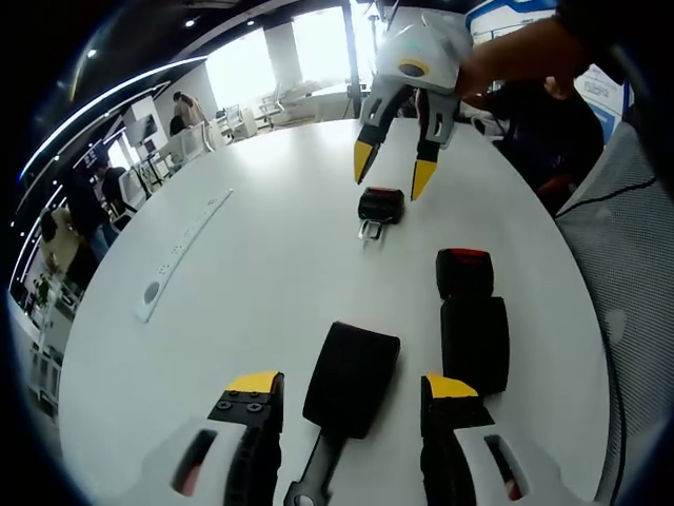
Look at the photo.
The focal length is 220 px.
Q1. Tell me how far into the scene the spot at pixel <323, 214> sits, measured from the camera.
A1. 27.4 cm

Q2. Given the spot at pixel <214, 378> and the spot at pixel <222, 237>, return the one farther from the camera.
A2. the spot at pixel <222, 237>

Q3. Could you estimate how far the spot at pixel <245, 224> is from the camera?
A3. 28.8 cm

